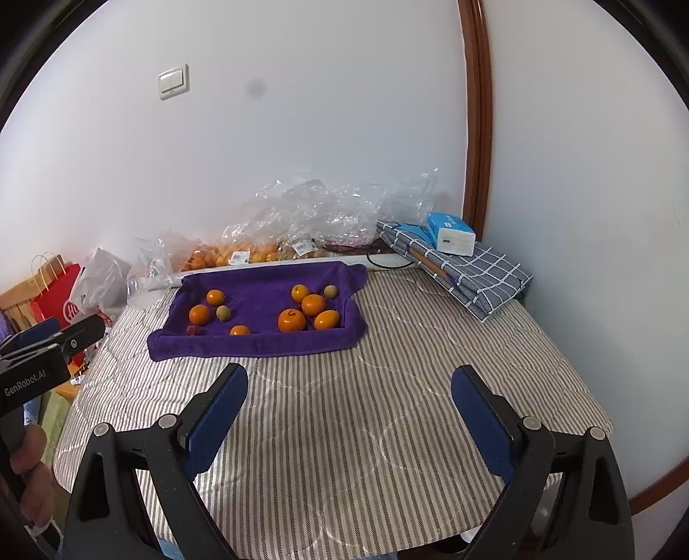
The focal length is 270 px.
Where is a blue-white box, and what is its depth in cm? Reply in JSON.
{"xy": [451, 236], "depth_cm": 53.2}
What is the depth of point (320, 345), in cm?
37.8
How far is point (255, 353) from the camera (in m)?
0.38
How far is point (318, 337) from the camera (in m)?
0.37
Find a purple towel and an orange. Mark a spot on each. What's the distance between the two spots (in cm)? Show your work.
Purple towel: pixel (257, 294), depth ≈ 50.5 cm
Orange: pixel (290, 322), depth ≈ 39.3 cm
Gap in the image plane ≈ 10.3 cm
Depth gap = 50.5 - 39.3 = 11.2 cm
Distance = √(gap in the image plane² + depth gap²) = √(10.3² + 11.2²) = 15.2 cm
